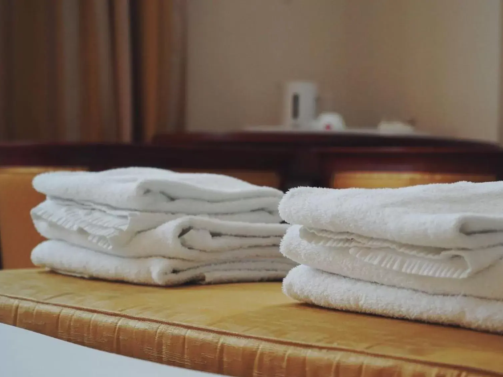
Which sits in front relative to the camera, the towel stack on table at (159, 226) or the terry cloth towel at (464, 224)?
terry cloth towel
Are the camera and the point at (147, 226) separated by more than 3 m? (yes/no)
no
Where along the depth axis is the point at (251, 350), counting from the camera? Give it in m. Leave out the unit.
1.12
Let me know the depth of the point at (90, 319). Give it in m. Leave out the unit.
1.25
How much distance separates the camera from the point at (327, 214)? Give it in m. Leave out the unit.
1.19
